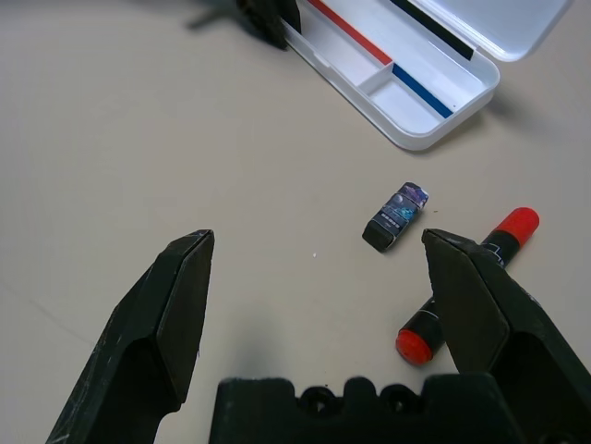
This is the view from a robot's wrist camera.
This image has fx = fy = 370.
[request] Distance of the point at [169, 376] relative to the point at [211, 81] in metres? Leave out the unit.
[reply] 0.232
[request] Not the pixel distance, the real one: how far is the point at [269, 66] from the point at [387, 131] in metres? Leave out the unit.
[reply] 0.107
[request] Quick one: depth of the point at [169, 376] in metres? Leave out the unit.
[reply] 0.084
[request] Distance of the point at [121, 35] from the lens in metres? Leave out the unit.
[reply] 0.288
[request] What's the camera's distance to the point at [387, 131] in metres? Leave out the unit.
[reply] 0.262
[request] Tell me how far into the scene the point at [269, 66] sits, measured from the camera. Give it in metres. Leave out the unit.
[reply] 0.287
